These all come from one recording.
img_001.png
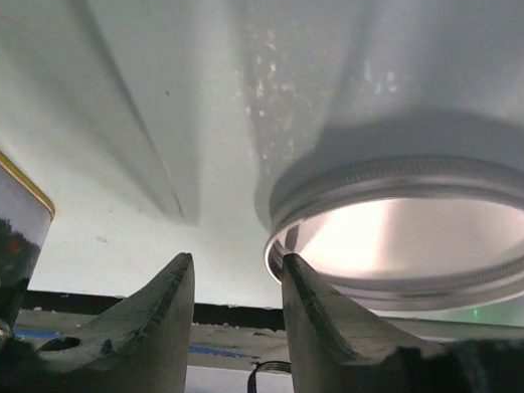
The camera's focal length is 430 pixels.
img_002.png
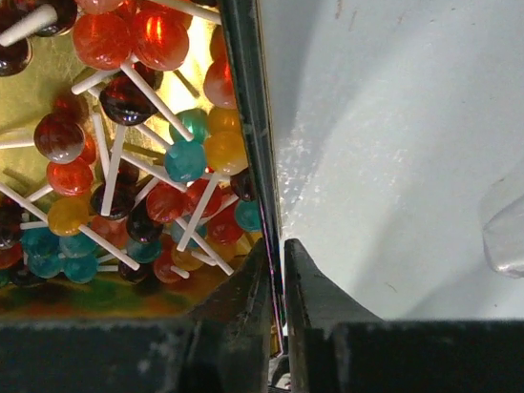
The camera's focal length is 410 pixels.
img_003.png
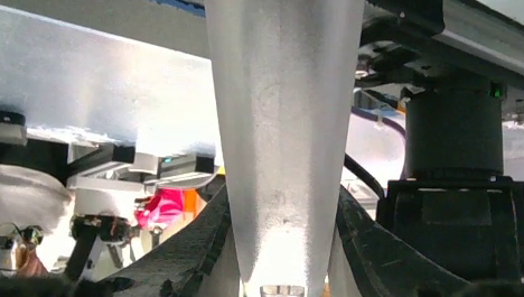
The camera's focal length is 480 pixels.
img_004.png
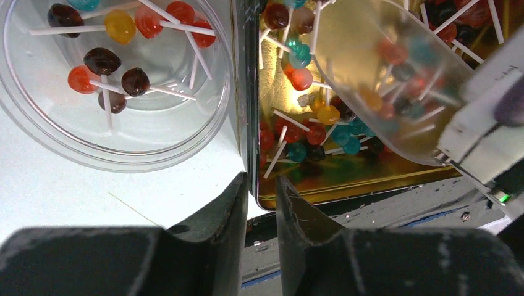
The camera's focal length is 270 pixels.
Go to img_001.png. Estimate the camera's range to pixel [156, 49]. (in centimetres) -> About 8.6 cm
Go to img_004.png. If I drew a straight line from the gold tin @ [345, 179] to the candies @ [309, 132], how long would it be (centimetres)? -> About 4.3 cm
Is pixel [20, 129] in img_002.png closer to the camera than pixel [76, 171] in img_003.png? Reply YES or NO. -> YES
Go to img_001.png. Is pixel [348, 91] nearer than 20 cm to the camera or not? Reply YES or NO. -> YES
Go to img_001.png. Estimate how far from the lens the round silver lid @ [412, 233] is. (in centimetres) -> About 13.3 cm
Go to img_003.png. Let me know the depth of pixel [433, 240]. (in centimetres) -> About 26.6 cm
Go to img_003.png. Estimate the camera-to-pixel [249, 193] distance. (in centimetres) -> About 10.4 cm
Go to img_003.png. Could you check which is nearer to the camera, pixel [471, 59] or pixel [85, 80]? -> Pixel [471, 59]
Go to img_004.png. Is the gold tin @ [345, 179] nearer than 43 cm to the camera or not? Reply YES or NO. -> YES
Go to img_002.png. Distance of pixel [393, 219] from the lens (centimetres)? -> About 18.1 cm
